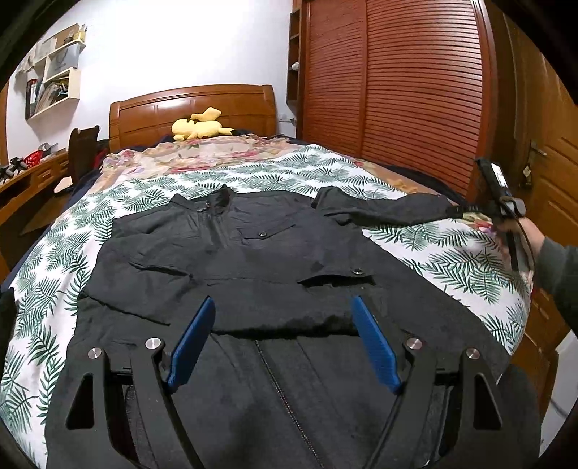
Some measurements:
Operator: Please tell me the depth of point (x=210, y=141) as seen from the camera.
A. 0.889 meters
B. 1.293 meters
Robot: B
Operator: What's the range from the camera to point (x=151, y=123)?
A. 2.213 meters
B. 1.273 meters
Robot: B
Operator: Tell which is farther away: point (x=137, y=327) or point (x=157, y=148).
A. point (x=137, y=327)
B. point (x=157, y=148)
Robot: B
